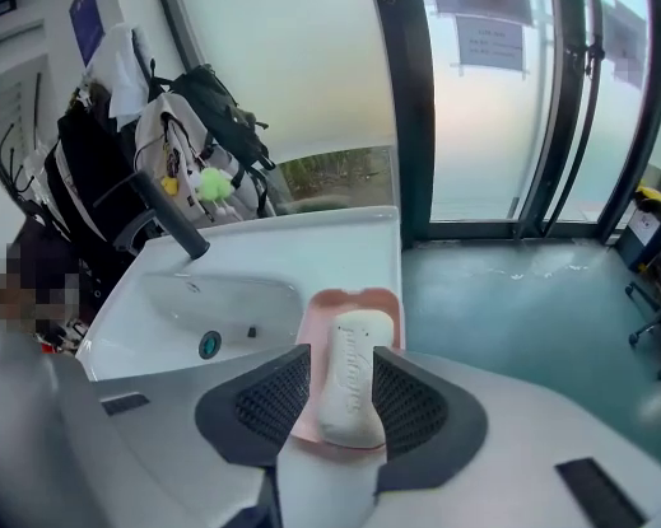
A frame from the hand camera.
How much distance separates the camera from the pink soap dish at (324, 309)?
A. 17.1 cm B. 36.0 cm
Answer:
A.
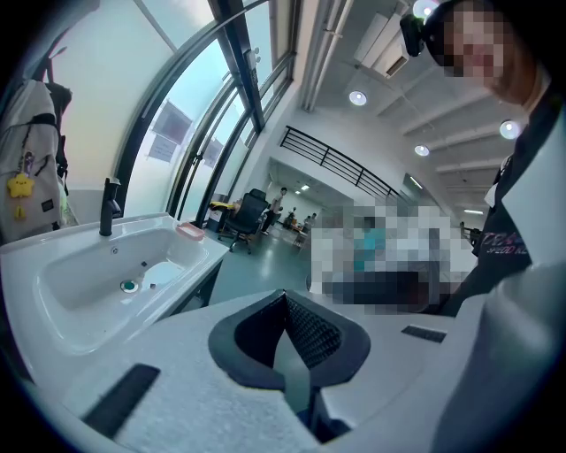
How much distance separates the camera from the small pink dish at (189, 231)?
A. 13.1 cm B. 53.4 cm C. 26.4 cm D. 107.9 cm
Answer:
B.
